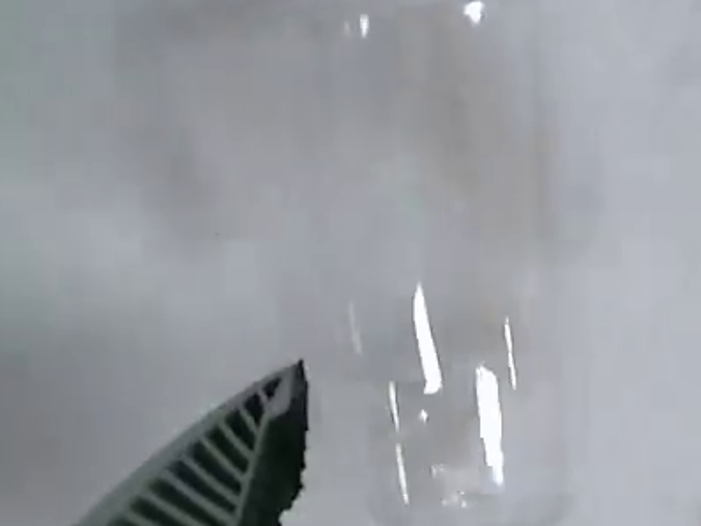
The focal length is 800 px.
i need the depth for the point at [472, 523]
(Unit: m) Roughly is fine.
0.17 metres
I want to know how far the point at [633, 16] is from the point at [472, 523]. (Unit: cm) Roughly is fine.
11 centimetres
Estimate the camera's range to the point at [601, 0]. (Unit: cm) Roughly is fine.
13 centimetres
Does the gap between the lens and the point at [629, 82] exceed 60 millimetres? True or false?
true
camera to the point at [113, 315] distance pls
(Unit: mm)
152 millimetres
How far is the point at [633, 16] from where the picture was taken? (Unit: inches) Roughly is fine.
5 inches
